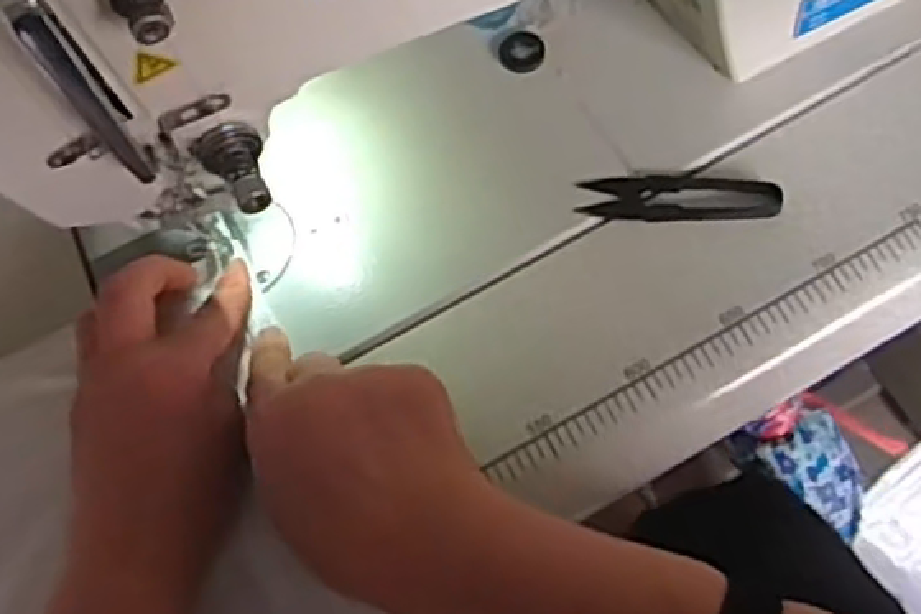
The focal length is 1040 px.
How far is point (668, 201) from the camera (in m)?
0.51
